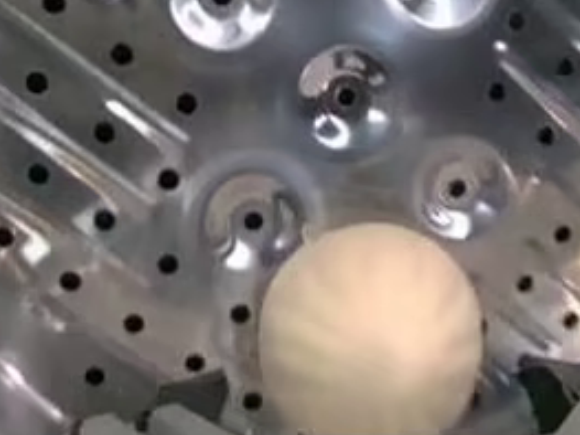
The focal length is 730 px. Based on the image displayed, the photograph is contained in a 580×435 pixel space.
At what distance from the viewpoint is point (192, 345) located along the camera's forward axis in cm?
25.1

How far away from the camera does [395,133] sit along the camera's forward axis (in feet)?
0.811

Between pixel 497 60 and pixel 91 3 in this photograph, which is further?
pixel 497 60

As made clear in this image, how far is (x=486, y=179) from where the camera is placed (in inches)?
10.02

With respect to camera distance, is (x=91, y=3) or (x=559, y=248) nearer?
(x=91, y=3)

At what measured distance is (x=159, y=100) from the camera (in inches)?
9.23

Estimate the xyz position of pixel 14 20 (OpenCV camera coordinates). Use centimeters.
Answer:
(-8.2, -5.9, 22.3)

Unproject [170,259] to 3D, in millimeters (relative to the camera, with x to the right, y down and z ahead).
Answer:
(-40, 14, 249)

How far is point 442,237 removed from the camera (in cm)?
25.5

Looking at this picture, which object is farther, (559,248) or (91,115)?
(559,248)

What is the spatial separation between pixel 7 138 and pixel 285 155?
0.087 meters

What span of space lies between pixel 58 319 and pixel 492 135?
0.524 feet

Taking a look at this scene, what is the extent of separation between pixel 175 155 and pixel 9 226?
56mm

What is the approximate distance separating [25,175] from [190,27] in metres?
0.069

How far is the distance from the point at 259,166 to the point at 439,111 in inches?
2.56

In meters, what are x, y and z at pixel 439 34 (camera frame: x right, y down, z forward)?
(0.051, -0.062, 0.242)

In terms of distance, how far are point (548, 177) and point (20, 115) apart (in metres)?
0.179

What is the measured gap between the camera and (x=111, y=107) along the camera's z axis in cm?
23.3

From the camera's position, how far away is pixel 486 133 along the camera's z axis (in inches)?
9.91

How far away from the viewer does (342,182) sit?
0.814 ft

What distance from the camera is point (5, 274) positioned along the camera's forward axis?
0.237m
